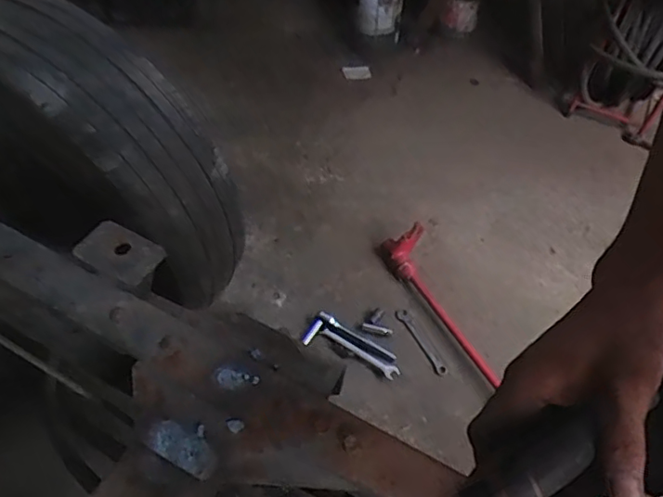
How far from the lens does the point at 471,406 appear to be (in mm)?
1159

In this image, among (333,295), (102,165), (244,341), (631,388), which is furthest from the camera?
(333,295)

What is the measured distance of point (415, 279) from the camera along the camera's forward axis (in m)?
1.31

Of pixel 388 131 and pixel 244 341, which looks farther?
pixel 388 131

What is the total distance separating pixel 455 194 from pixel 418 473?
1145mm

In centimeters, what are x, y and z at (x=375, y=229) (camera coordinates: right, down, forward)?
(10.4, -4.5, 139.5)

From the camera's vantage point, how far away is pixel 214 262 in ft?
2.90

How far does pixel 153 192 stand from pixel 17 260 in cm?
23.9

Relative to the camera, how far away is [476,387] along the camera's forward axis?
1.18m

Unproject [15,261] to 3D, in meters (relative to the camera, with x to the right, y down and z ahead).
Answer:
(-0.285, 0.011, 0.532)

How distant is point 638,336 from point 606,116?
1536 millimetres

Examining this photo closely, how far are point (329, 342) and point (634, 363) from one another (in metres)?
0.89

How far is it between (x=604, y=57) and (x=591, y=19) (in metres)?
0.28

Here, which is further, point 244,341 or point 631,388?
point 244,341

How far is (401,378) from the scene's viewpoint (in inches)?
46.15

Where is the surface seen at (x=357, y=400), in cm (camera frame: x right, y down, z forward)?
(5.1, 29.3, 114.0)

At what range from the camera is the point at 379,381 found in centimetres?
116.1

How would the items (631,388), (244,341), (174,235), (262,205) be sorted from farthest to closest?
(262,205), (174,235), (244,341), (631,388)

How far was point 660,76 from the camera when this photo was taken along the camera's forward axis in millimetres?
1543

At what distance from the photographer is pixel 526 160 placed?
1621 millimetres

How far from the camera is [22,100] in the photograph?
2.249 feet

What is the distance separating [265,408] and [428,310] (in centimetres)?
86.2
